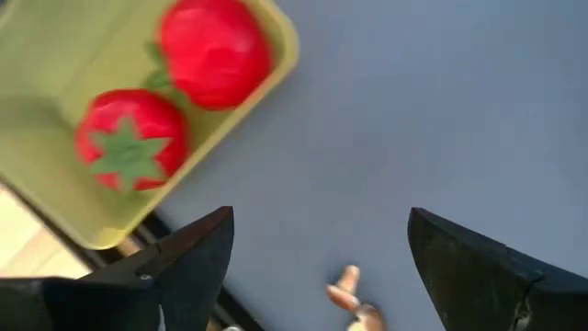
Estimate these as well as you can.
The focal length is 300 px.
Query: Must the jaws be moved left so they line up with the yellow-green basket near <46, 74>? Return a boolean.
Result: true
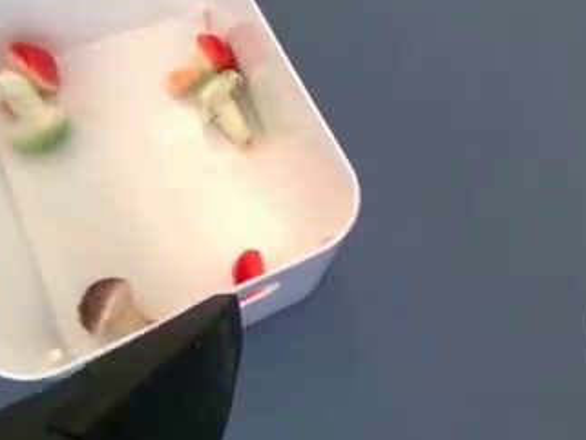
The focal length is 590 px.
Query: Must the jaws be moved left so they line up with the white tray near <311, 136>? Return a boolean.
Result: true
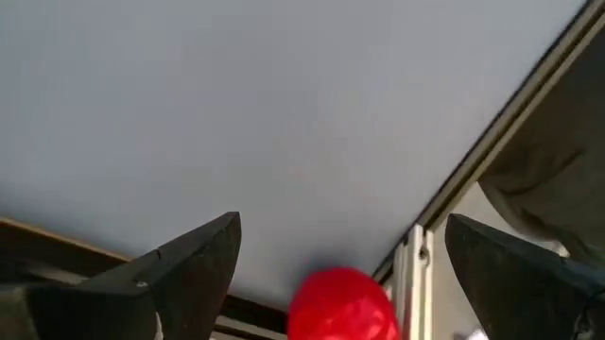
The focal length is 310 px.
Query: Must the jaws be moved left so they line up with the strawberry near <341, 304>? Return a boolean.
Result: false
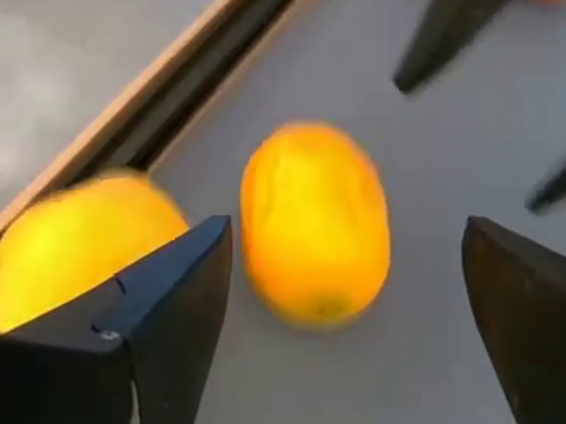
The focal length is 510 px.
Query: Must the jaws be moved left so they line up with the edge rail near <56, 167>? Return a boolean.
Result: true
